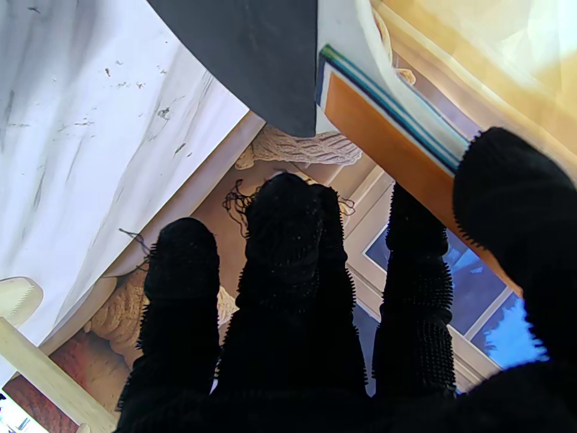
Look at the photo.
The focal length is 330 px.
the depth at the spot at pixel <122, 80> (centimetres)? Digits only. 24.9
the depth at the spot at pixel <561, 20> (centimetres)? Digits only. 50.1
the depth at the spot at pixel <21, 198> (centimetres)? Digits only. 25.4
